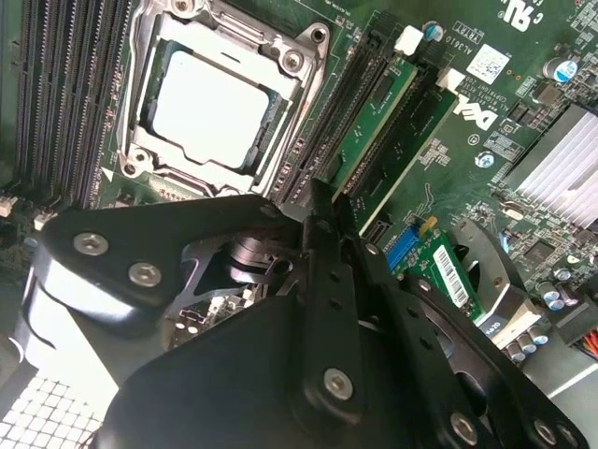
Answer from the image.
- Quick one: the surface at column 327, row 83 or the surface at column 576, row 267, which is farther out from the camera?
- The surface at column 576, row 267.
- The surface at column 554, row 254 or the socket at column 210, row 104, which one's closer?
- The socket at column 210, row 104.
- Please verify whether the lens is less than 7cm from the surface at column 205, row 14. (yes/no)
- No.
